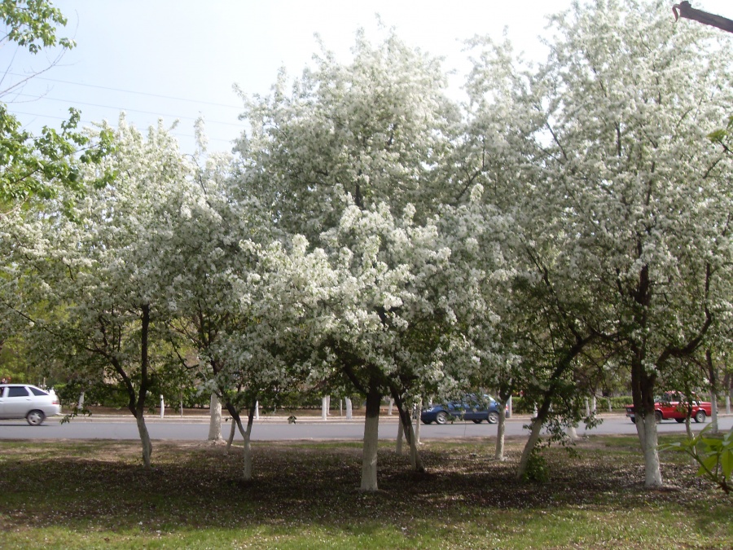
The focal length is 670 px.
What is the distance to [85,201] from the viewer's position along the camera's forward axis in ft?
43.0

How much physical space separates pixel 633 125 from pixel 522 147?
187 centimetres

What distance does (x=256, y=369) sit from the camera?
10.8m

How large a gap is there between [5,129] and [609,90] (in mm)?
9863

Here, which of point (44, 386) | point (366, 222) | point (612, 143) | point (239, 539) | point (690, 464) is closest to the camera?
point (239, 539)

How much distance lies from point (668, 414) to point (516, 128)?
954 inches

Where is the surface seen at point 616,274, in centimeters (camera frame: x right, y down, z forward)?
(446, -1, 1201)

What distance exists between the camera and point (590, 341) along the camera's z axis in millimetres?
12945

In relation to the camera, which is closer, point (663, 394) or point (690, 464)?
point (663, 394)

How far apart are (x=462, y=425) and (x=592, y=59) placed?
69.9 ft

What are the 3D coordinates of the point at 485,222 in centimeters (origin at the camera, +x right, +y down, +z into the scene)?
(188, -82, 1057)

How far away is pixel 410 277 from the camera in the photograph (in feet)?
31.6

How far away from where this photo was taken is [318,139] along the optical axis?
37.7ft

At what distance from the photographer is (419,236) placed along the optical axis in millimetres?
9898

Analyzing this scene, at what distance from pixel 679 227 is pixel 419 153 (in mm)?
4521

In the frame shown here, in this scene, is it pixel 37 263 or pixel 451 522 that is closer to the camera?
pixel 451 522

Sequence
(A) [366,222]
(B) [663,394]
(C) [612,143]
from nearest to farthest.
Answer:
(A) [366,222] < (C) [612,143] < (B) [663,394]

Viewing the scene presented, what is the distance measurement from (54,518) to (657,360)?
9.95 meters

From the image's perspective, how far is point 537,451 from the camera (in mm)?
13469

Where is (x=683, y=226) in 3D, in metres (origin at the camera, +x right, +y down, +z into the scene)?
(5.09, -0.77, 10.80)

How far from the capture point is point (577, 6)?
1228 cm

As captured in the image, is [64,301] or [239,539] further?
[64,301]

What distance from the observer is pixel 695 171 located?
10820 millimetres
